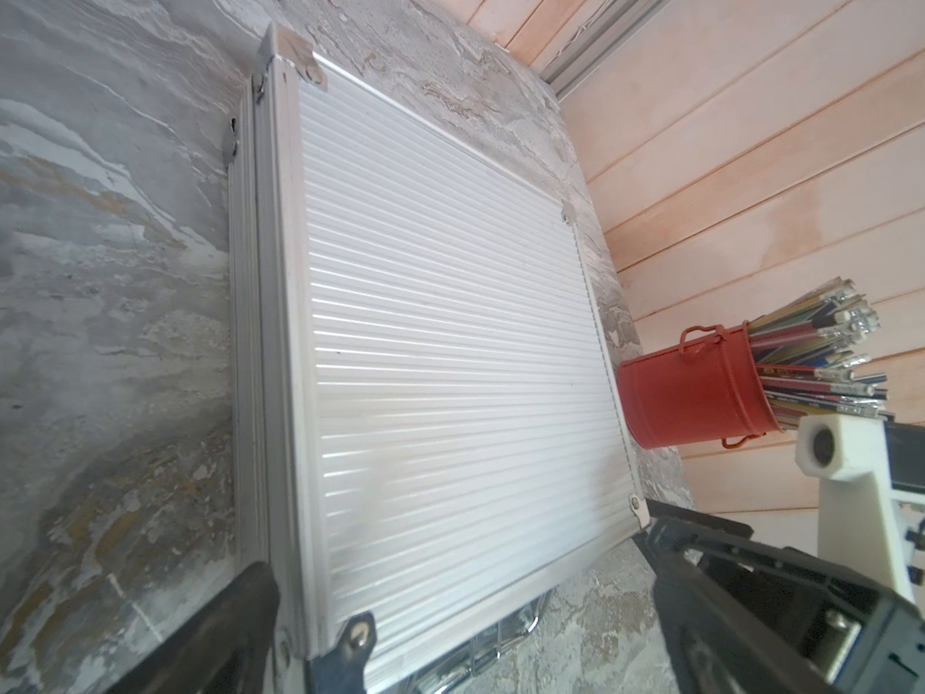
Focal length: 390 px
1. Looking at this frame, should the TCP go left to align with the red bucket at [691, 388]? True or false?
False.
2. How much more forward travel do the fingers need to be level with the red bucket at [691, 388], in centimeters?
23.1 centimeters.
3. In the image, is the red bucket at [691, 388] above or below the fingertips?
Above.
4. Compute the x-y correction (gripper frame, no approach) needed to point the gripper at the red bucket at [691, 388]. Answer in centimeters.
Right: 19.8 centimeters and down: 9.1 centimeters.
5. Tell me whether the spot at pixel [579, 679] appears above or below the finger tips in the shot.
Below.
